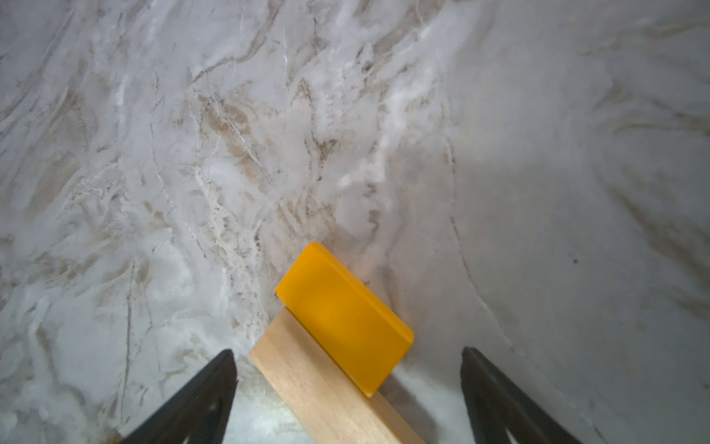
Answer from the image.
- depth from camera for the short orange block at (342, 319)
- It's about 105 mm away.
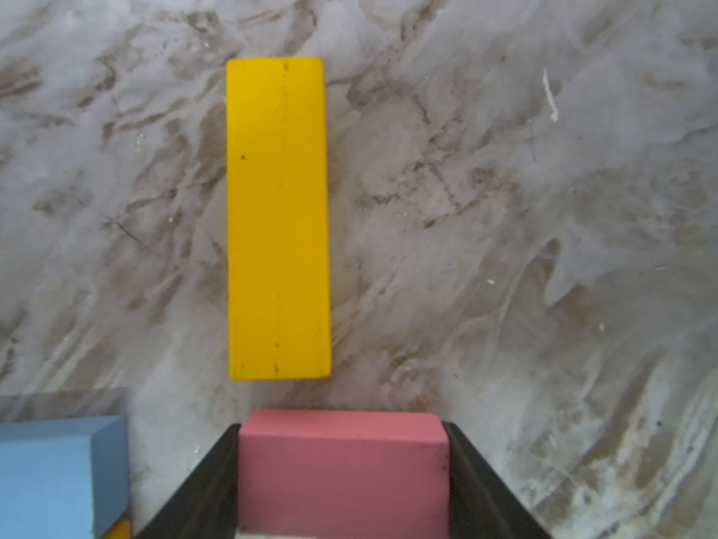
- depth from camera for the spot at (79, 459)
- It's about 82 mm away.
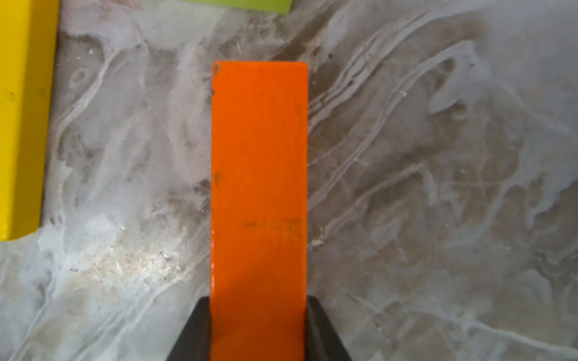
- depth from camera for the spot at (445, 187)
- It's about 122 mm away.
